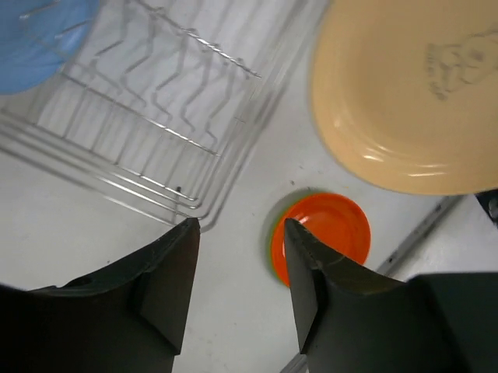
Q: Q: how far are the fingertips from the orange plate at (338,221), in m? Digits only.
A: 0.324
Q: If the hand keeps moving straight where it points, how far until the fingertips are level with the beige plate at (405,74), in m? Digits only.
A: 0.090
Q: Which side would I find the blue plate at (35,47) on relative to my fingers, left or right?
A: left
Q: How far is the beige plate at (405,74) displaced sideways from the gripper fingers, in m?
A: 0.101 to the right
